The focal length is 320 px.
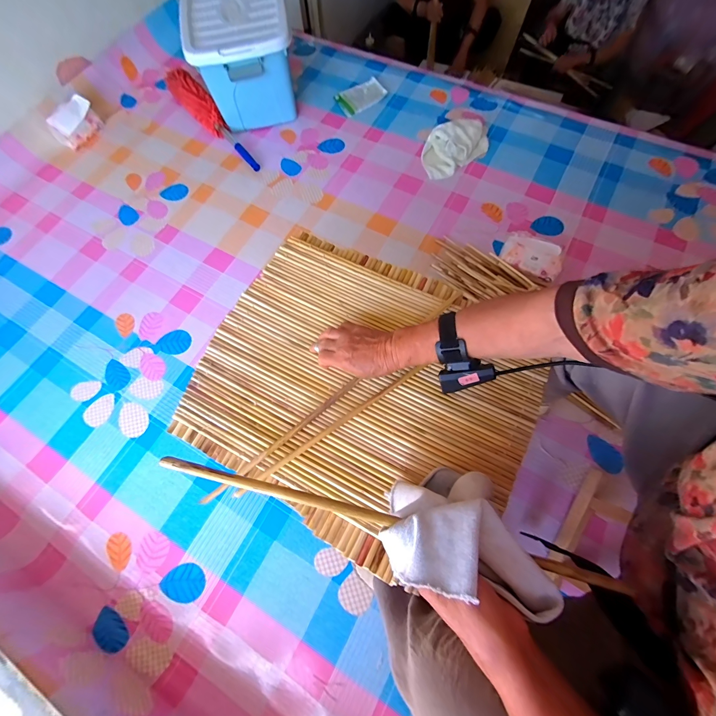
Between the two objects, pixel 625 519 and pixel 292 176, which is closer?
pixel 625 519

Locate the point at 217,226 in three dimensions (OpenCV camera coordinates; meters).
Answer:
(-0.413, -0.387, 0.930)

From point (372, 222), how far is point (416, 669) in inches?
36.68

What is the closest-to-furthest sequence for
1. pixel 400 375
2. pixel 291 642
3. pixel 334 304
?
pixel 400 375
pixel 334 304
pixel 291 642

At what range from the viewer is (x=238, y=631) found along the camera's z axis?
612 millimetres

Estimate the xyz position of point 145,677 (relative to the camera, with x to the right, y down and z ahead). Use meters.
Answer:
(-0.388, 0.583, 0.576)

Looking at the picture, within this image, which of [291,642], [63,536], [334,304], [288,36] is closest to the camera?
[334,304]

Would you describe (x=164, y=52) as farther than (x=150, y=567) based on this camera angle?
Yes

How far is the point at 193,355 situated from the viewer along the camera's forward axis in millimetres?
807

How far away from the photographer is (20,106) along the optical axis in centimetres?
94.0

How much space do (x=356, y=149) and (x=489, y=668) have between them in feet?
3.871

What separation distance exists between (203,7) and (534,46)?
57.85 inches

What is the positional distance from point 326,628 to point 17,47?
66.74 inches

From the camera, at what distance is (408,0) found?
1.596 meters

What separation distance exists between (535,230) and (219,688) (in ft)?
4.131

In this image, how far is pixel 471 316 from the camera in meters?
0.361

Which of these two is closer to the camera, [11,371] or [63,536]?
[63,536]

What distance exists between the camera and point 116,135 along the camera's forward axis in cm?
108.7

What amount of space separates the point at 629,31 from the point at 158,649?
256.6cm

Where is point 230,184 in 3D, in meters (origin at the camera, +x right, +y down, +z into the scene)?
(-0.394, -0.535, 0.973)

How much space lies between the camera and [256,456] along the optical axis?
0.456 m

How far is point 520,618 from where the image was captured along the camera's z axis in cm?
25.7

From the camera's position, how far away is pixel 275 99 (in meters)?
0.981
